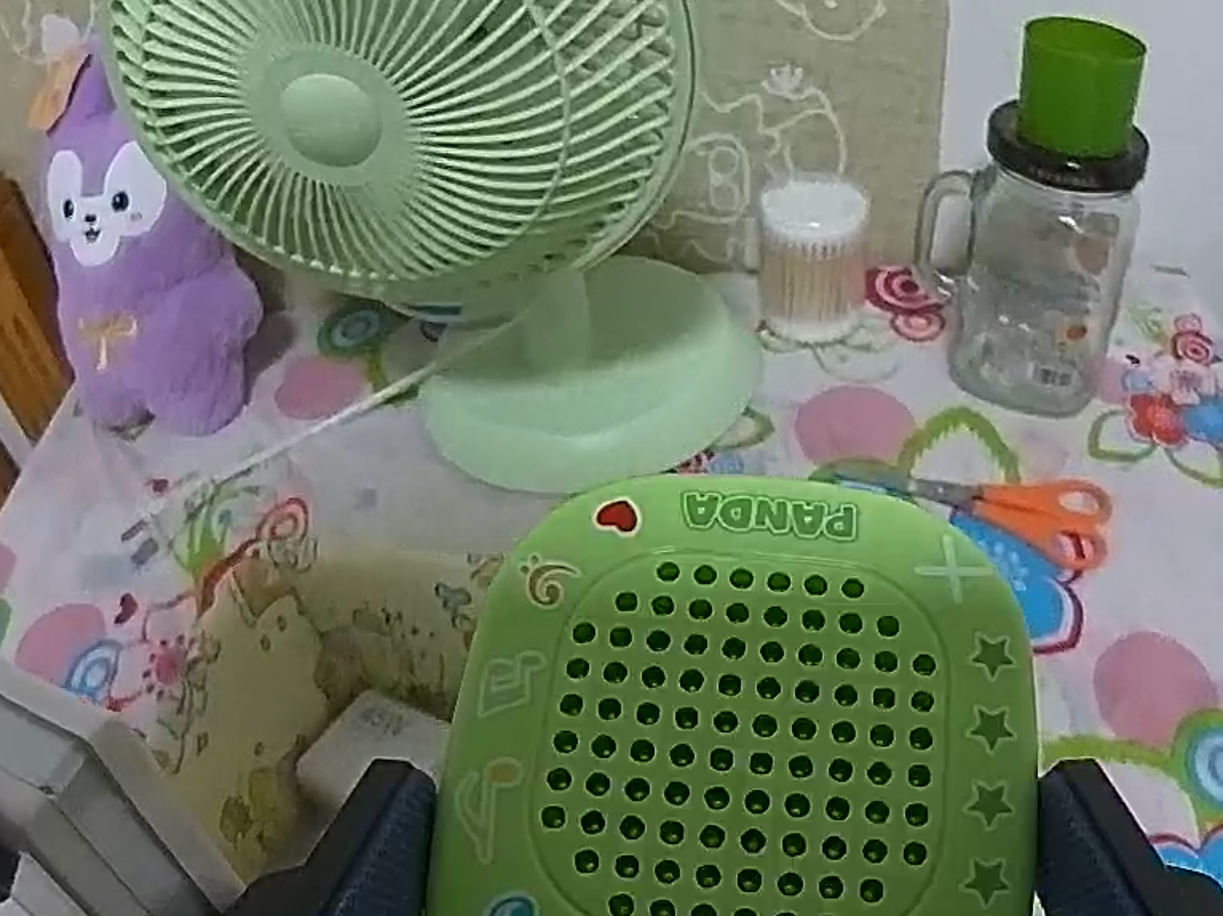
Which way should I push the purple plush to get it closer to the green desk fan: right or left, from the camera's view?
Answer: right
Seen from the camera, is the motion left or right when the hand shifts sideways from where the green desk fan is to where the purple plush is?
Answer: left
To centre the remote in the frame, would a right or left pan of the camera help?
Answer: left
